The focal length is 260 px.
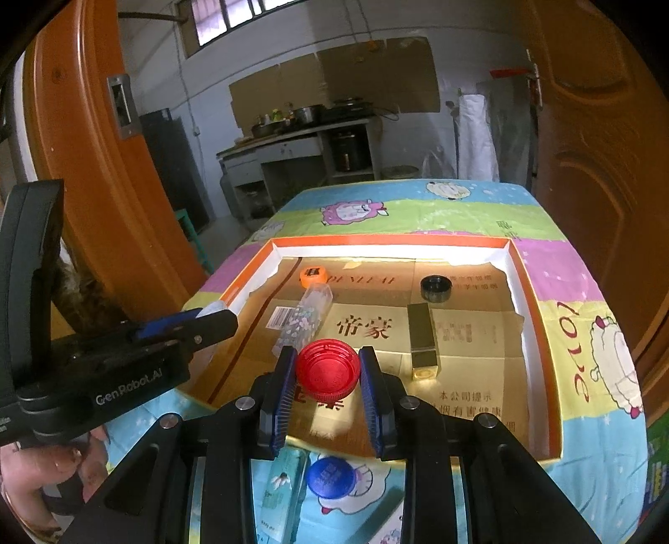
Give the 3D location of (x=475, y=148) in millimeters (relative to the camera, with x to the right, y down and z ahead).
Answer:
(773, -732, 1066)

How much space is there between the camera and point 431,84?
1.403 m

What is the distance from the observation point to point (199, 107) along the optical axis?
194.9cm

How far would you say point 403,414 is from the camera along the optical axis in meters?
0.069

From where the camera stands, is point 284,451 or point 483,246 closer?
point 284,451

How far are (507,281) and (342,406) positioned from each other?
0.199 m

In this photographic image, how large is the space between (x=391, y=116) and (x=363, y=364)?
2107mm

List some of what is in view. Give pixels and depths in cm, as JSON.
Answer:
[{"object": "pale green carton", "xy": [280, 494], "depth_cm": 12.0}, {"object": "red bottle cap", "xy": [328, 368], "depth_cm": 11.8}, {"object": "blue cap", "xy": [330, 477], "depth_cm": 12.4}]

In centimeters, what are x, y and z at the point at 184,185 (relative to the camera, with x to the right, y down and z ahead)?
(-160.4, -111.8, 236.5)

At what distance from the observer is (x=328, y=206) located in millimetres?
489

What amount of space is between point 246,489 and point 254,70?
2.624 metres

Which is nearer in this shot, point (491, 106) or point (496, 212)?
point (496, 212)

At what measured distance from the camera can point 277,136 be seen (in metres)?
1.522

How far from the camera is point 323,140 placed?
1512 mm

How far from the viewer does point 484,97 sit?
85.9cm

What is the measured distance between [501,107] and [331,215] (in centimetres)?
185.2

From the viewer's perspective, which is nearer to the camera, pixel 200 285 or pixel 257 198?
pixel 200 285

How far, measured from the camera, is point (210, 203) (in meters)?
2.675
